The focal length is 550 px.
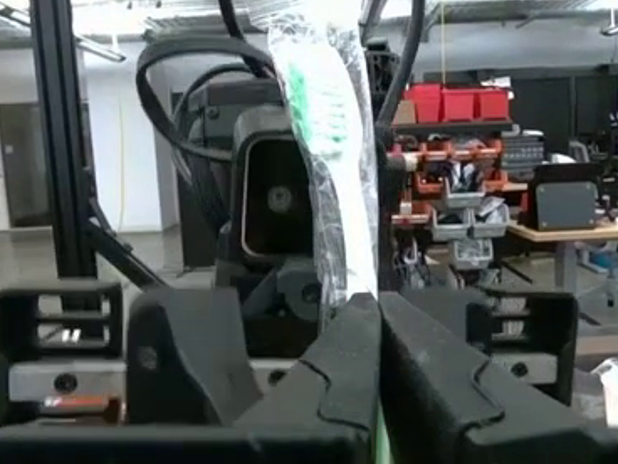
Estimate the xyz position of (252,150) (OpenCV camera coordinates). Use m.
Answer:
(-0.019, -0.027, 0.181)

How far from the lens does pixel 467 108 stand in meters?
2.20

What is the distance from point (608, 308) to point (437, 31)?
9.003 feet

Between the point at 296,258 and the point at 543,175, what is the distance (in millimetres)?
2172

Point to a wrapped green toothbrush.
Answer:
(326,168)

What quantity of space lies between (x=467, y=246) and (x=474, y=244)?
28 mm

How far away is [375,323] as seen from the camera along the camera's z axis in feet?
0.29

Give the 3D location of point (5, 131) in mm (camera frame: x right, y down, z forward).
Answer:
(-2806, -928, 5018)

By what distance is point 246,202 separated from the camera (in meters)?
0.19

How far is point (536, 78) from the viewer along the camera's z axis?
4603 mm

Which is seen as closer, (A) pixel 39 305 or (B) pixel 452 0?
(A) pixel 39 305

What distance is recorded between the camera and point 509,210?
7.495ft

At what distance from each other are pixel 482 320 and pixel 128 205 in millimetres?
5396

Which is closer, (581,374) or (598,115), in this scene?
(581,374)

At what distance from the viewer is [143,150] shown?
519.2cm

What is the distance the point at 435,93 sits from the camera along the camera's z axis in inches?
86.10

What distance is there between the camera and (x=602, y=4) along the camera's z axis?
4.57 metres

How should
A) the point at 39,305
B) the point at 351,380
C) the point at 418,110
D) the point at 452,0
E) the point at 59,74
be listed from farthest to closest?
the point at 452,0 → the point at 418,110 → the point at 59,74 → the point at 39,305 → the point at 351,380
